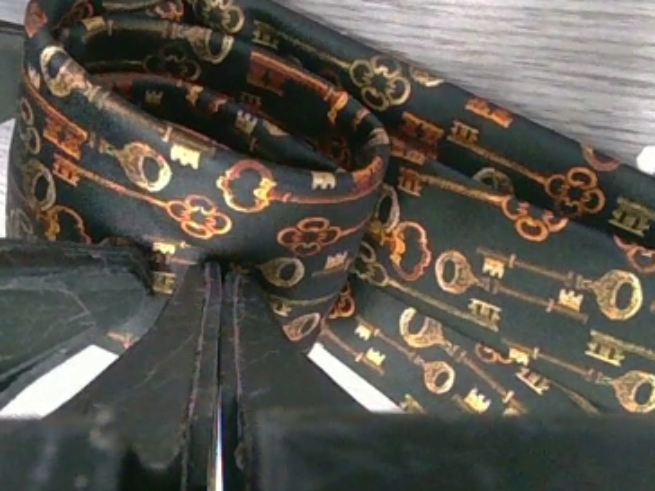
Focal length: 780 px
Operator: I'd like to know how much farther the surface at x=382, y=382 is than the surface at x=504, y=267 from where the camera is. No need to be exact.
Robot: The surface at x=382, y=382 sits 3 cm further back.
Operator: Please report the distance between the lens and the surface at x=179, y=294. No need to be exact.
Robot: About 13 cm.
Operator: Find the depth of the surface at x=54, y=85. No need to be exact.
Robot: Roughly 13 cm from the viewpoint.
